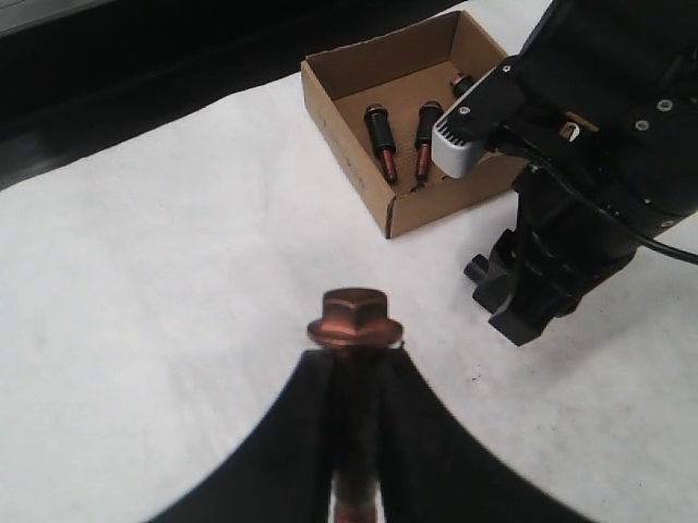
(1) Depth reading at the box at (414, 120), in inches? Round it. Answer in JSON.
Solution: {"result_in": 18}
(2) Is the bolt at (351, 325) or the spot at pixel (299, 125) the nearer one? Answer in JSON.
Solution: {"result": "bolt at (351, 325)"}
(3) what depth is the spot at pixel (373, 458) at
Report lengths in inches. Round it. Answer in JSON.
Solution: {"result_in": 4}
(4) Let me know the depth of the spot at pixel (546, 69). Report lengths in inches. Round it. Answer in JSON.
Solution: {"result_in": 9}
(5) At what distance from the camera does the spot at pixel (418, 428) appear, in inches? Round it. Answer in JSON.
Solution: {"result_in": 3}
